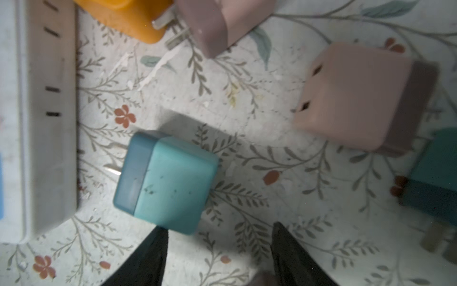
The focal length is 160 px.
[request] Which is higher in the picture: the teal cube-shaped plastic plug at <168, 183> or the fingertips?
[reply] In the picture, the teal cube-shaped plastic plug at <168, 183> appears higher than the fingertips.
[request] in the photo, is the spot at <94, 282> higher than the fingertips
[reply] No.
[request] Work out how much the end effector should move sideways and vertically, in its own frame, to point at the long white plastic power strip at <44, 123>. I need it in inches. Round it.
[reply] It's 4 inches to the left and 2 inches up.
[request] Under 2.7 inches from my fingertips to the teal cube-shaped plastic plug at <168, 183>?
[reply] yes
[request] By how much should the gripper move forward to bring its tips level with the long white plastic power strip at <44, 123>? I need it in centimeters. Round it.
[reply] 2 centimeters ahead.
